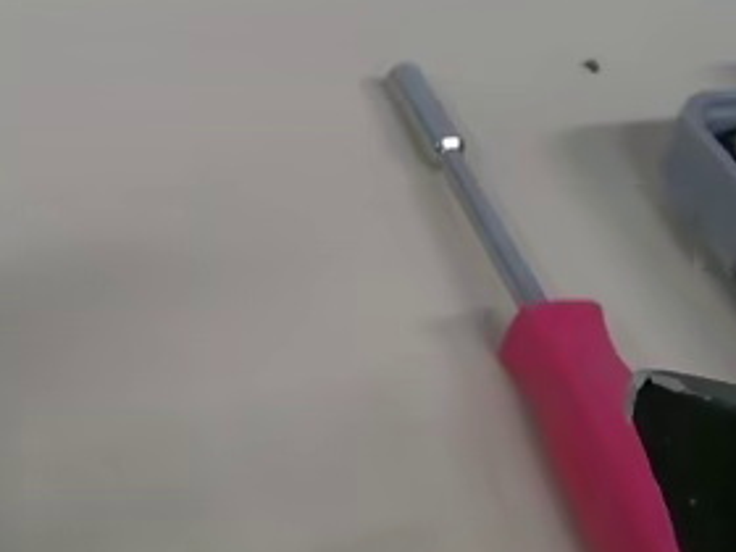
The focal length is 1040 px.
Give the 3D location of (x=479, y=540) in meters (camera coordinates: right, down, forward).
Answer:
(0.017, 0.042, 0.168)

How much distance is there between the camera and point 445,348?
0.195 meters

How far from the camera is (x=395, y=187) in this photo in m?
0.226

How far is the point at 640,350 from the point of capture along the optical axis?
208 millimetres

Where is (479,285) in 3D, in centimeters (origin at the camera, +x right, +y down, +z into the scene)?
(2.1, 0.2, 21.0)

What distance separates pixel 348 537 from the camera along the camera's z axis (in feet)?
0.531

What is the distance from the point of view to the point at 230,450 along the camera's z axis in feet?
0.545

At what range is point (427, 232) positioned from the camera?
218 millimetres

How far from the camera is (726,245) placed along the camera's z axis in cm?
23.6

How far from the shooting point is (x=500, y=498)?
17.5 cm

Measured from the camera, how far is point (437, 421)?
183 millimetres
